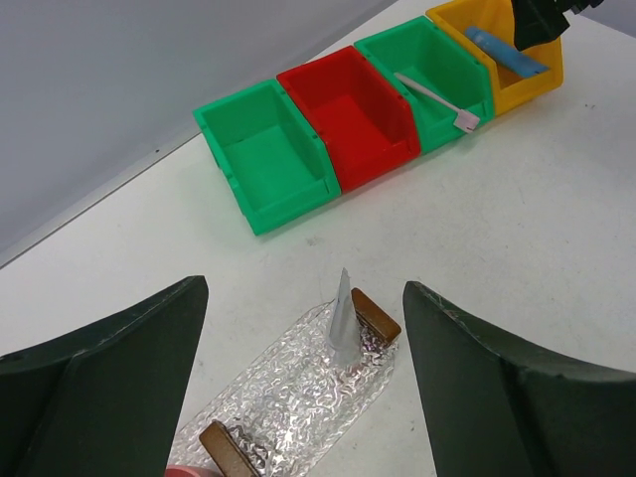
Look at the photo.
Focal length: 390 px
Camera-to-surface at (607, 211) range? Report lengths in m.
0.480 m
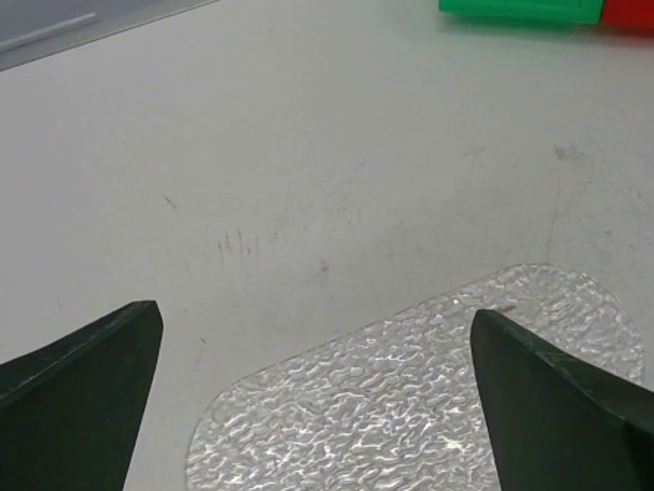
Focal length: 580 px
Camera-to-surface at (454, 407) range? Report lengths in m.
0.352 m
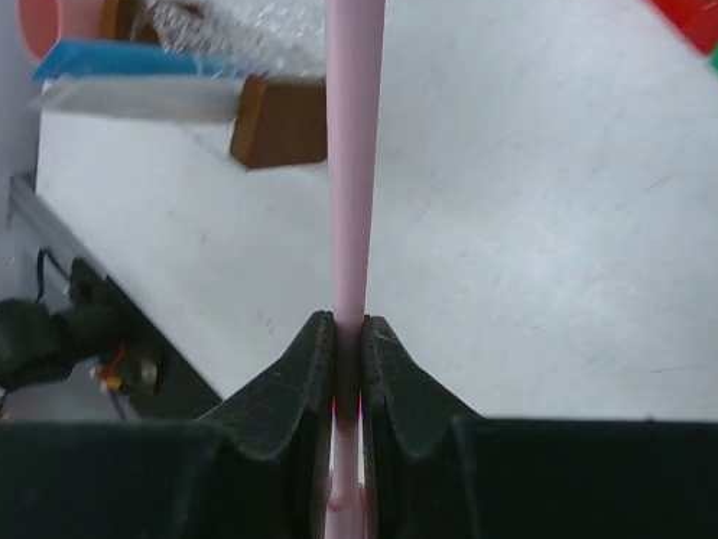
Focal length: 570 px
Camera-to-surface at (555, 70) range? Report lengths in m.
0.309 m
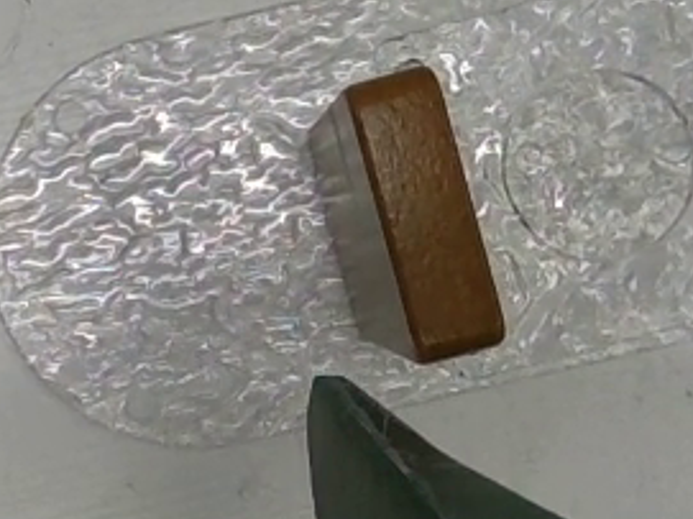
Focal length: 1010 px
Camera-to-surface at (85, 400) range? Report lengths in m.
0.275 m
